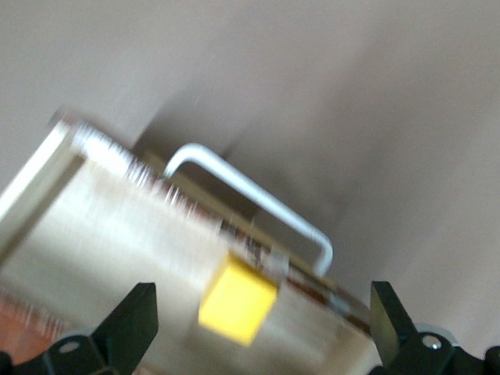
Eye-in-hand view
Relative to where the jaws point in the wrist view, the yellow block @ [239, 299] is 6.5 centimeters down.
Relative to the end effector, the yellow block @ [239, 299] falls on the left.
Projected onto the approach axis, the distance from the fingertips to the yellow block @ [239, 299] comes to 12.0 centimeters.
